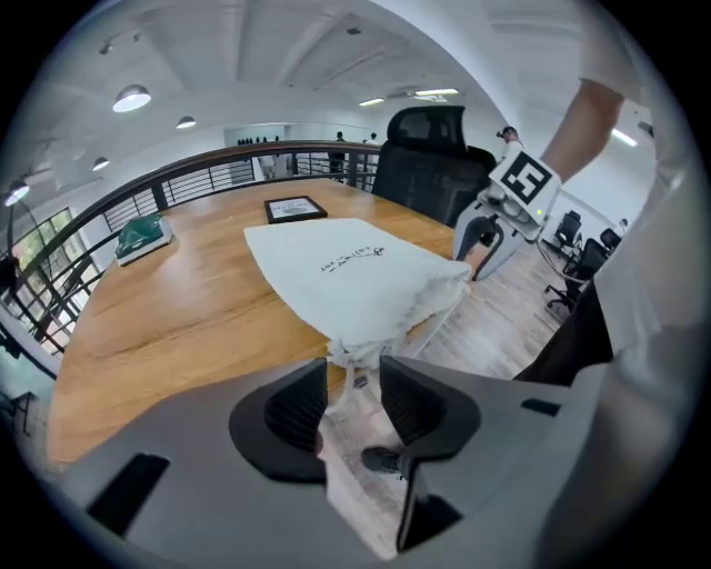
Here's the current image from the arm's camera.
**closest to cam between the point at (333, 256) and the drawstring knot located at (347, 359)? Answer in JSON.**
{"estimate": "drawstring knot located at (347, 359)"}

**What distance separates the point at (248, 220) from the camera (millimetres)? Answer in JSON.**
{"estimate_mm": 389}

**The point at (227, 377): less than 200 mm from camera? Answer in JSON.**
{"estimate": true}

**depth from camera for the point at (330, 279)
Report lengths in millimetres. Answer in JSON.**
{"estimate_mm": 215}

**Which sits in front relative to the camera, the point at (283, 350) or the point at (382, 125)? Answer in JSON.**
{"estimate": "point at (283, 350)"}

